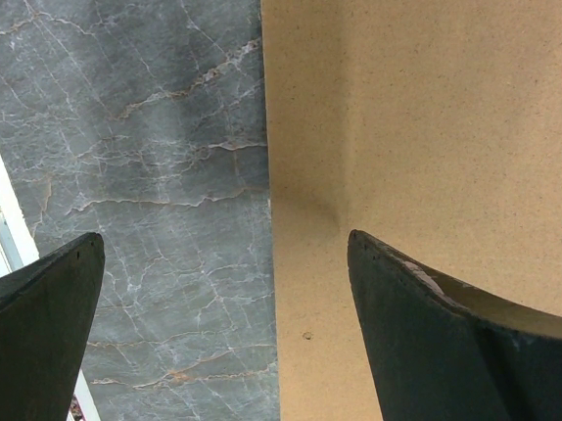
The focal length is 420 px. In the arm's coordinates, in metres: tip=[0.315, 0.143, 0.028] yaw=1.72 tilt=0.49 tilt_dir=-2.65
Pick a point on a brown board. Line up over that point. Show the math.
Brown board: pixel (451, 58)
Going straight down, the gripper lands at: (232, 215)
Error right in the image: about 0.069 m
Error up in the image: about 0.061 m
Image right, in the arm's axes = (cos(yaw), sin(yaw)) = (cos(1.72), sin(1.72)) = (-0.149, 0.989)
Image up, in the arm's axes = (-sin(yaw), cos(yaw)) = (-0.989, -0.149)
Move = error right * image right + error up * image up = 0.069 * (-0.149, 0.989) + 0.061 * (-0.989, -0.149) = (-0.071, 0.059) m
New position = tip + move = (0.315, 0.143) + (-0.071, 0.059) = (0.244, 0.202) m
Length of the move = sqrt((-0.071)^2 + 0.059^2) = 0.092 m
Lined up to begin with (within 0.02 m)? 0.092 >= 0.02, so no
